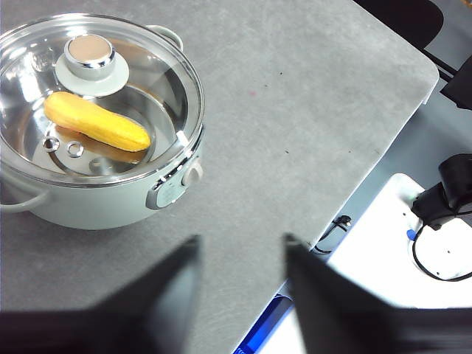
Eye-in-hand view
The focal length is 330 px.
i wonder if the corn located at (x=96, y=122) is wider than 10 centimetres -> No
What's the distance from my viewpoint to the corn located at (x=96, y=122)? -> Approximately 40.3 centimetres
